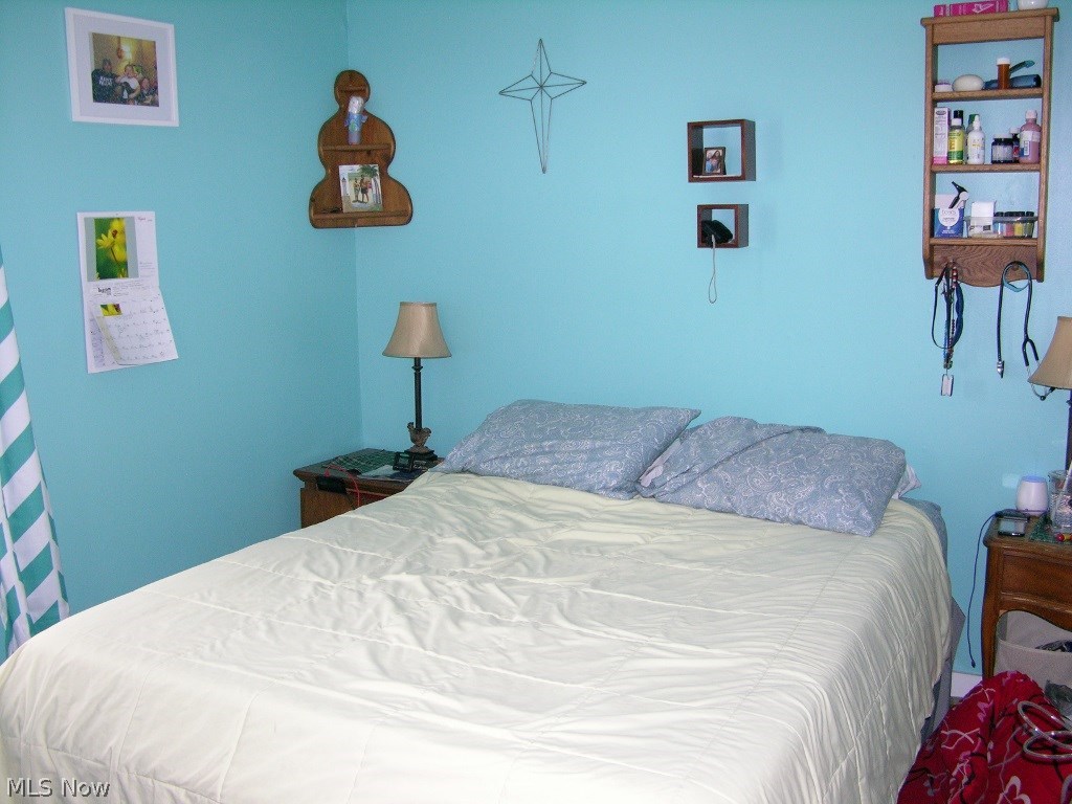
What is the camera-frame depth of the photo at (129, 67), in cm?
325.5
